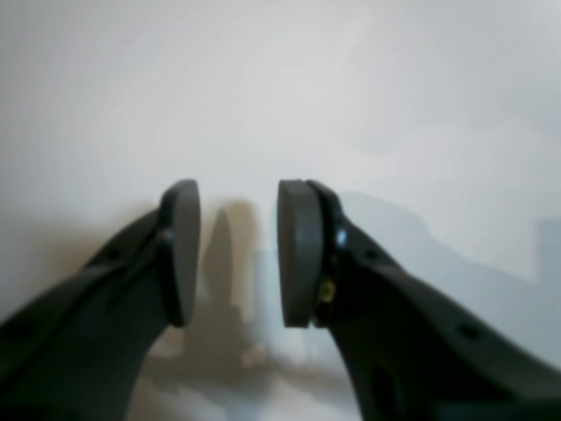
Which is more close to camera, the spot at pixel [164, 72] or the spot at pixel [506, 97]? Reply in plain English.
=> In the comparison between the spot at pixel [164, 72] and the spot at pixel [506, 97], the closer to the camera is the spot at pixel [506, 97].
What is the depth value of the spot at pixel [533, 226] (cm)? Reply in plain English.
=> The camera is separated from the spot at pixel [533, 226] by 12.8 cm.
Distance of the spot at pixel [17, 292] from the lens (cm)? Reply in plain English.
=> The distance between the camera and the spot at pixel [17, 292] comes out to 25.5 cm.
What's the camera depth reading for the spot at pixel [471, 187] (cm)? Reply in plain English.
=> The camera sees the spot at pixel [471, 187] at a depth of 13.3 cm.
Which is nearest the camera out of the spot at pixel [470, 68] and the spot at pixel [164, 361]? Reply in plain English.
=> In the comparison between the spot at pixel [470, 68] and the spot at pixel [164, 361], the closer to the camera is the spot at pixel [470, 68].
